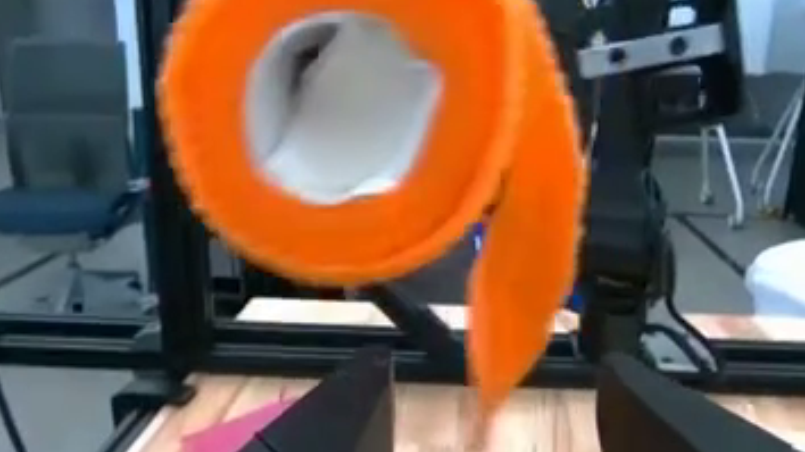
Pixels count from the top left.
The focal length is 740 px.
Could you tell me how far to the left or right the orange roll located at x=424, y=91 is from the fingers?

11 mm to the left.

